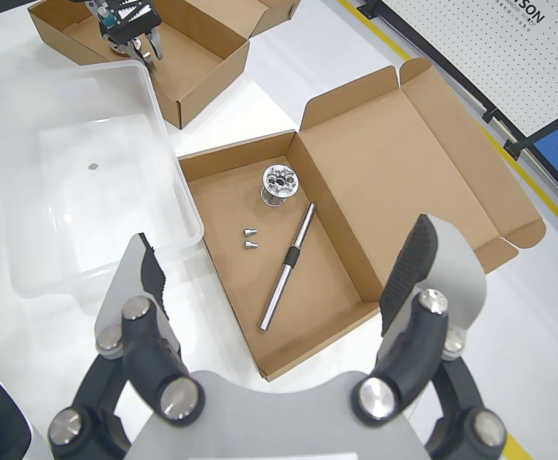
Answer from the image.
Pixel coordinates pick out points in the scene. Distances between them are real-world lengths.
Any idea how far the spot at column 131, row 326 is from the spot at column 556, row 14? Tell me briefly. Answer: About 2.057 m apart.
Length of the straight line joining the spot at column 240, row 313 and the spot at column 276, row 403? Answer in a sentence. Answer: I get 0.343 m.
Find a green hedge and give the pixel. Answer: This image doesn't seem to have a green hedge in it.
Do you have the slim metal rod in sight? Answer: yep
Does the flanged metal spool lie farther from the camera than the spot at column 401, row 9? Answer: nope
